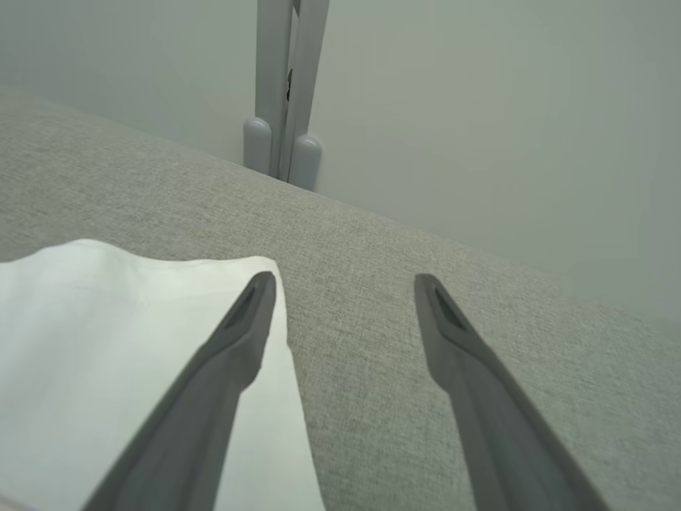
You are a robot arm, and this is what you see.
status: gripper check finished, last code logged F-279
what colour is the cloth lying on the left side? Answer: the cloth is white.
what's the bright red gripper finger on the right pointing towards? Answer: that finger isn't red, it's dark grey
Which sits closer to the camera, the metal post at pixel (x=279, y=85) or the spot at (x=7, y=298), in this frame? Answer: The spot at (x=7, y=298).
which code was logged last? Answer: F-279
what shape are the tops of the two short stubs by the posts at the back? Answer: rounded, like domes
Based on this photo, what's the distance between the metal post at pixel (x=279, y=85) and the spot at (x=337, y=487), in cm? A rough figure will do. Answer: 44 cm.
